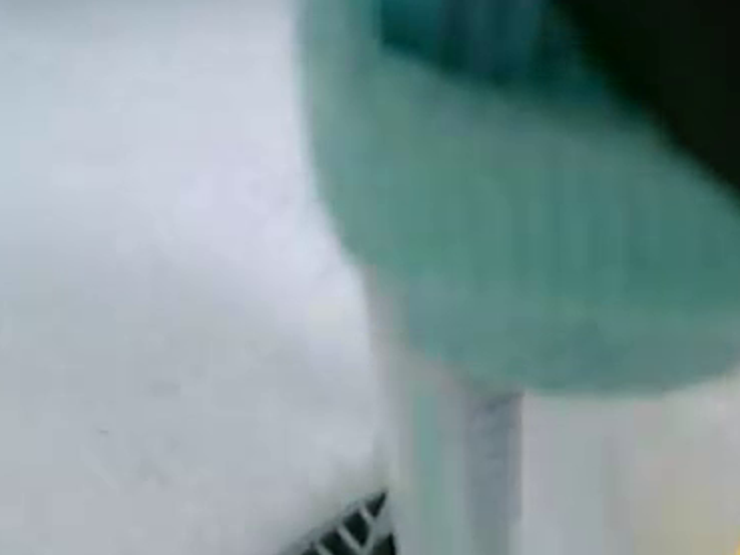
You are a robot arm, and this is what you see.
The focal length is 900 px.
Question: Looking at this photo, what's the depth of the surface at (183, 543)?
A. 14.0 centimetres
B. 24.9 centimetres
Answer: B. 24.9 centimetres

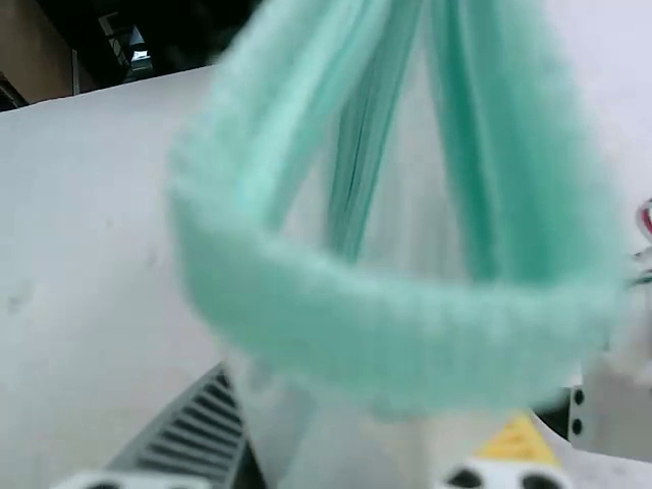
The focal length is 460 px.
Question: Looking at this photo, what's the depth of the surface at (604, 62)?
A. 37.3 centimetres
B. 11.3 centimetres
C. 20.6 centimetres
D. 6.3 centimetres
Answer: A. 37.3 centimetres

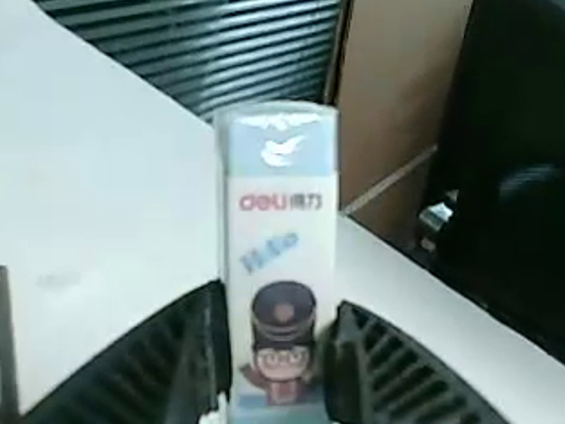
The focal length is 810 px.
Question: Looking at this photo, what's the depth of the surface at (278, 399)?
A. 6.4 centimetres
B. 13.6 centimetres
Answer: B. 13.6 centimetres

